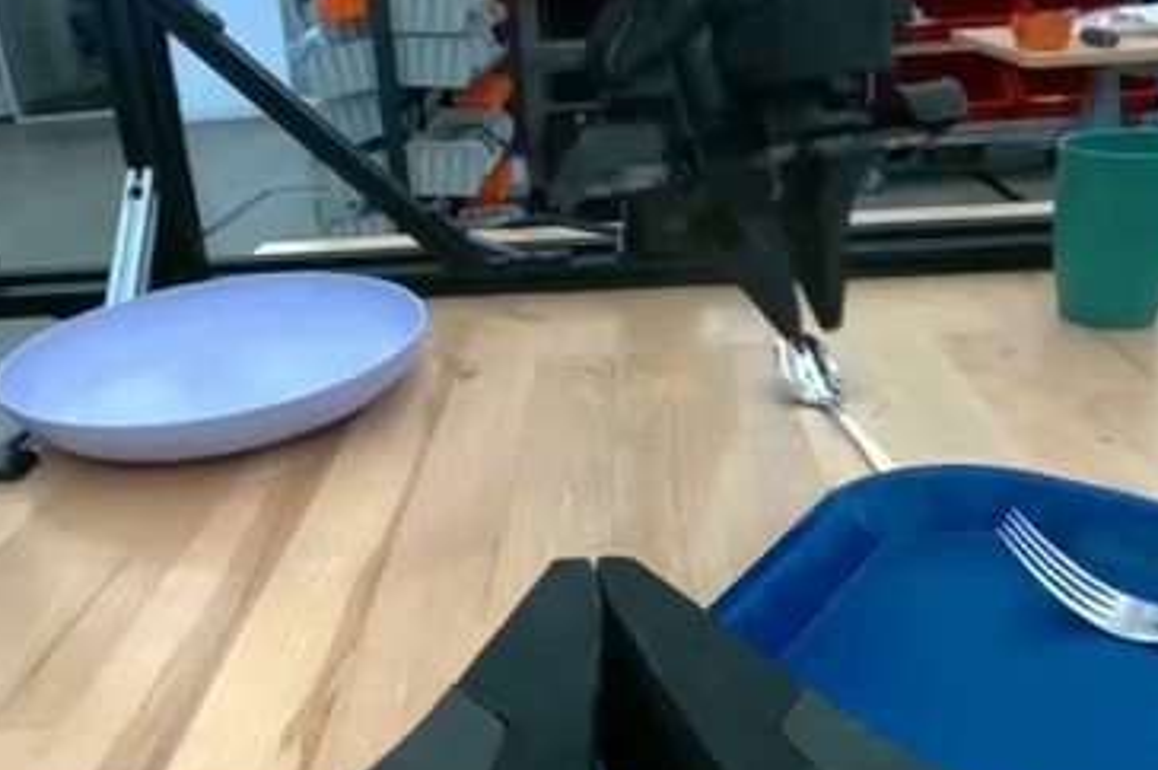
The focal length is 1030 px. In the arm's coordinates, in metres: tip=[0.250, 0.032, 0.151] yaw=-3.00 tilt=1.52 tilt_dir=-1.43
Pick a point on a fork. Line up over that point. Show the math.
Fork: at (1130, 618)
Spot straight below the gripper: below the image
Error right in the image ≈ 0.187 m
Error up in the image ≈ 0.187 m
Image right, in the arm's axes = (cos(yaw), sin(yaw)) = (cos(-3.00), sin(-3.00)) = (-0.990, -0.141)
Image up, in the arm's axes = (-sin(yaw), cos(yaw)) = (0.141, -0.990)
Move = error right × image right + error up × image up = 0.187 × (-0.990, -0.141) + 0.187 × (0.141, -0.990) = (-0.159, -0.211) m
Goal = tip + move = (0.250, 0.032) + (-0.159, -0.211) = (0.091, -0.179) m
Length of the move = √((-0.159)² + (-0.211)²) = 0.264 m
Lined up already (within 0.02 m)? 0.264 ≥ 0.02, so no
